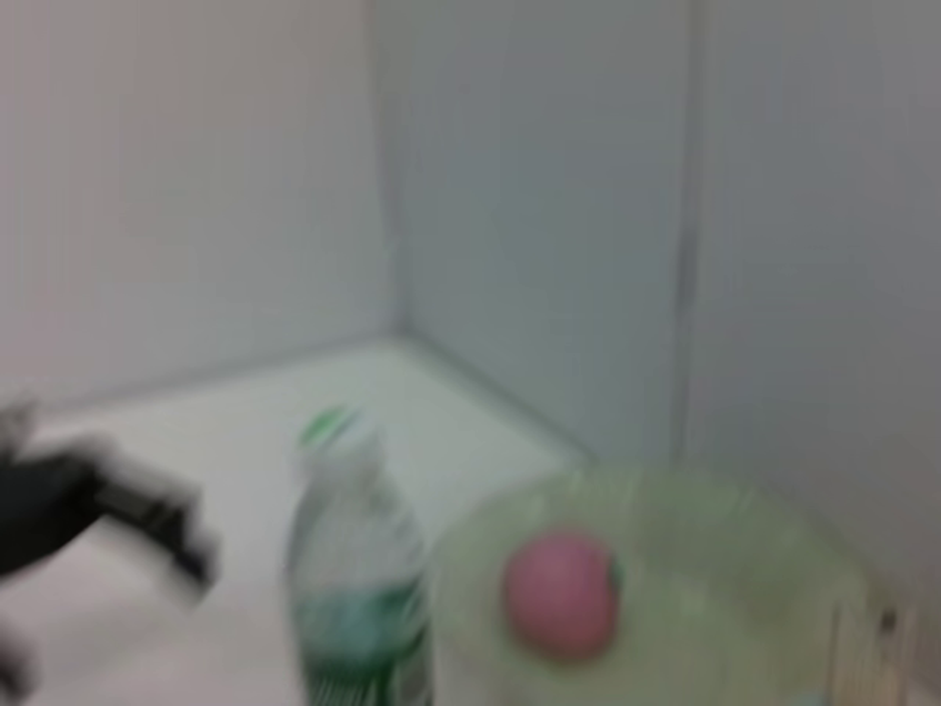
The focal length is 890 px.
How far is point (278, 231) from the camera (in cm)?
80.2
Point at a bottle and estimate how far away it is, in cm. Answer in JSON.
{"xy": [358, 592], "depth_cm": 35.8}
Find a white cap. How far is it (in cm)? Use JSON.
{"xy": [341, 444], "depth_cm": 33.9}
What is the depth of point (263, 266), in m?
0.808
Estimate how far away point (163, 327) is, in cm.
78.5
